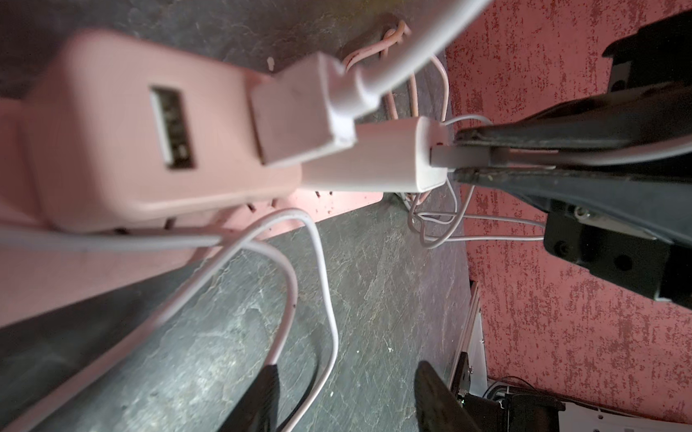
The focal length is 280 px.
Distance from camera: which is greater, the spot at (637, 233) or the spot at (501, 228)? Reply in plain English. Looking at the spot at (637, 233) and the spot at (501, 228), the one further back is the spot at (501, 228).
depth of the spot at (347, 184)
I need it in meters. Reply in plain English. From the viewpoint of this photo, the spot at (347, 184) is 0.116 meters away.
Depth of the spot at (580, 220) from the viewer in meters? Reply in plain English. The camera is separated from the spot at (580, 220) by 0.123 meters.
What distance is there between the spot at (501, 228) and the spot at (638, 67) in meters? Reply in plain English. The real-world distance between the spot at (501, 228) and the spot at (638, 67) is approximately 0.554 meters.
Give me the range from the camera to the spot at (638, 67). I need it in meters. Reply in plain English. From the look of it, the spot at (638, 67) is 0.119 meters from the camera.
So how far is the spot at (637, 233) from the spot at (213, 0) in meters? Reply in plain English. The straight-line distance between the spot at (637, 233) and the spot at (213, 0) is 0.201 meters.
